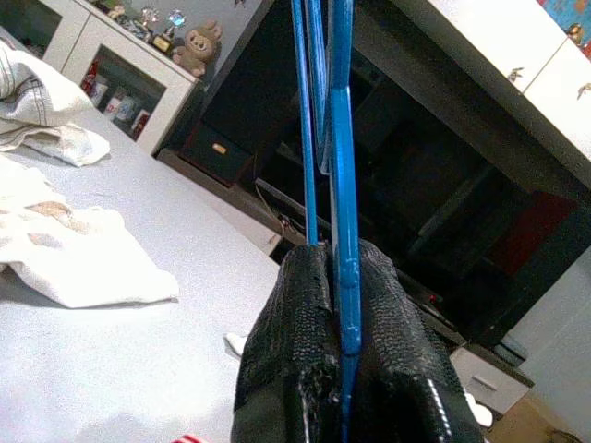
Find the distance between the spot at pixel (204, 315) and the camera.
1) 16 inches
2) 28 inches
3) 47 inches
Answer: 1)
Guess how far the spot at pixel (112, 358) is from the lens.
1) 53 inches
2) 24 inches
3) 117 inches
4) 11 inches
Answer: 4)
What distance is the spot at pixel (33, 272) from the camera at?
1) 11 inches
2) 22 inches
Answer: 1)
